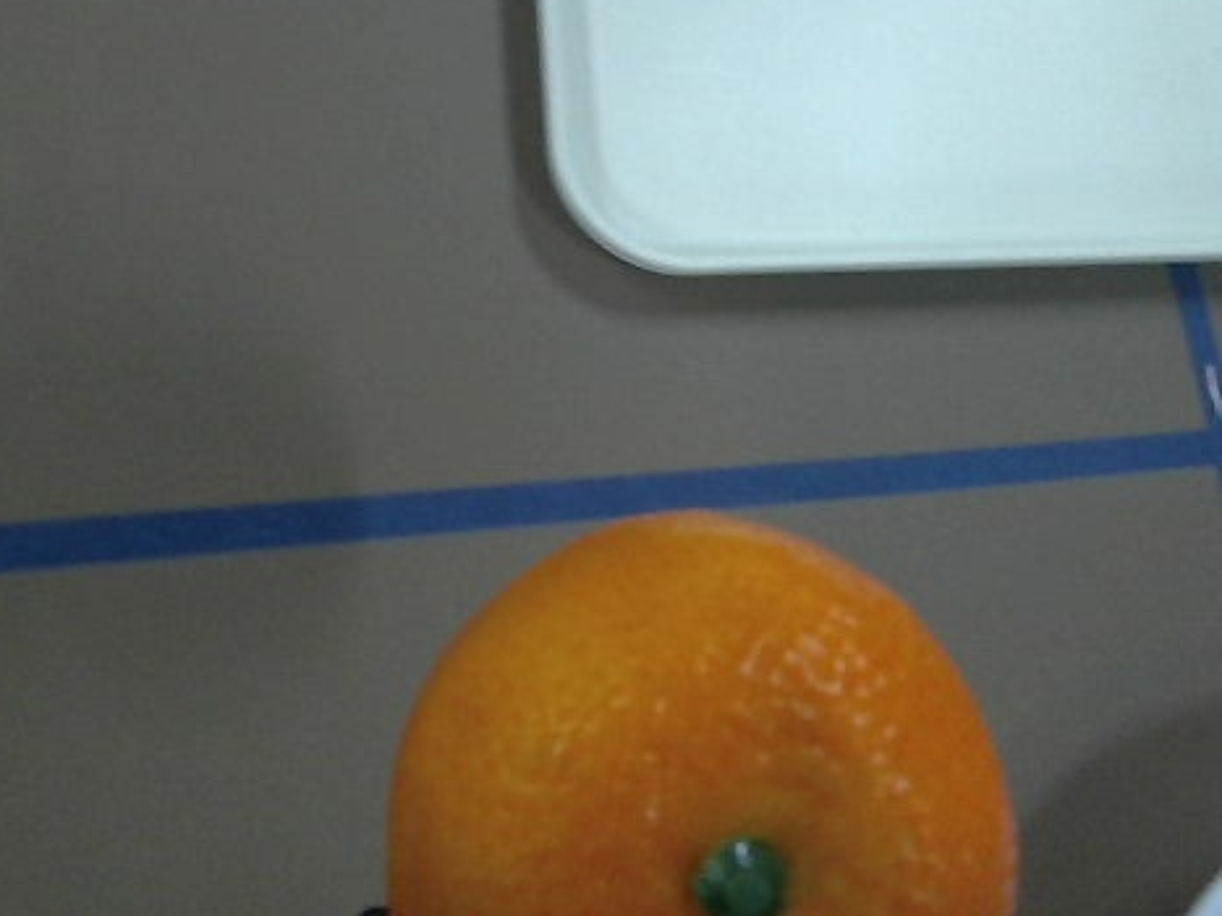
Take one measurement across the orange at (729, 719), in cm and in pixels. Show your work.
Real size ≈ 6.6 cm
Endpoints: (412, 719), (982, 719)
Size in the image = 982 − 412 = 570 px
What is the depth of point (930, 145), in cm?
33.4
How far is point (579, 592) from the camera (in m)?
0.141
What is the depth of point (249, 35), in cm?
29.6
